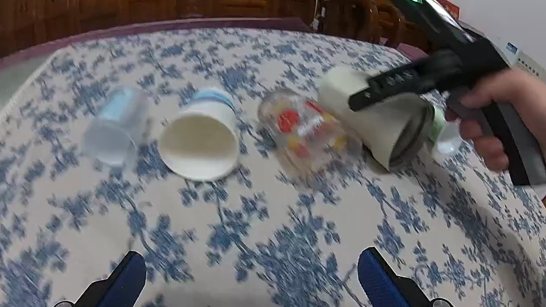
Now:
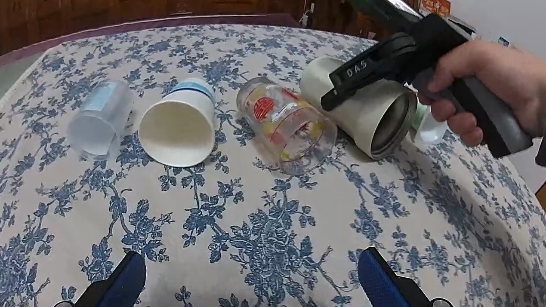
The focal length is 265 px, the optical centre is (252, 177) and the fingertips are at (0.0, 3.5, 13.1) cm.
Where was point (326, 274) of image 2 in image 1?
[351, 291]
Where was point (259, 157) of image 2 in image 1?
[282, 170]
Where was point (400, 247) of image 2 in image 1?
[420, 262]
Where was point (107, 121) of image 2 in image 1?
[123, 131]
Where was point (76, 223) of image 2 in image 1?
[92, 239]
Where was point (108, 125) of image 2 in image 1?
[124, 135]
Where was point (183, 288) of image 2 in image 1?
out of view
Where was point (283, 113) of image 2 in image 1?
[310, 127]
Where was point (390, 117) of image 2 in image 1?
[408, 128]
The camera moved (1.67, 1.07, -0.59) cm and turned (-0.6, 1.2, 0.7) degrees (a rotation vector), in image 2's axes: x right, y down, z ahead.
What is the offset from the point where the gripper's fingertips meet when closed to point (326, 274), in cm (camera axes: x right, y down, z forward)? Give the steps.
Same point in image 1: (351, 291)
Lens distortion: too large to triangulate
Estimated depth ~ 19.0 cm
Right of the camera ~ 5.7 cm
Down from the camera ~ 7.5 cm
From the fingertips = (right, down, depth) - fingertips = (5.7, 7.5, 19.0) - (0.0, 3.5, 13.1) = (5.7, 4.0, 5.9) cm
Between the fingers? no
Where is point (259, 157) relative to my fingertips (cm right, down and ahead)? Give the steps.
Same point in image 1: (282, 170)
Lens distortion: small
Without the rotation = (282, 170) rotated by (0.6, -1.2, -0.7) degrees = (276, 167)
Disparity in x = 276 - 259 = 17 px
Pixels from centre = 276 - 252 = 24 px
Depth = (focal length * move right - pixels from centre * move ahead) / disparity = (265 * 1.67 - 24 * (-0.59)) / 17 = (442.55 - (-14.16)) / 17 = 456.71 / 17 = 26.9 cm
Right of the camera = (x - centre x) * depth / focal length = (259 - 252) * 26.9 / 265 = 0.7 cm
Down from the camera = (y - centre y) * depth / focal length = (157 - 177) * 26.9 / 265 = -2.0 cm
From the fingertips = (right, down, depth) - fingertips = (0.7, -2.0, 26.9) - (0.0, 3.5, 13.1) = (0.7, -5.5, 13.8) cm
Between the fingers? no
